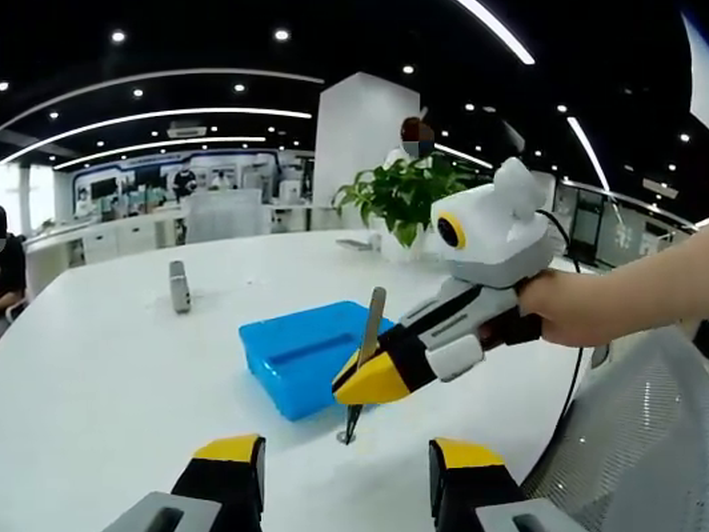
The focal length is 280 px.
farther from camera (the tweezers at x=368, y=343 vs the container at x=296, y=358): the container
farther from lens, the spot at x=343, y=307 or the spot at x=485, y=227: the spot at x=343, y=307
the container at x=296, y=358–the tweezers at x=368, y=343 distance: 0.182 meters
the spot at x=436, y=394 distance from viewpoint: 0.284 meters
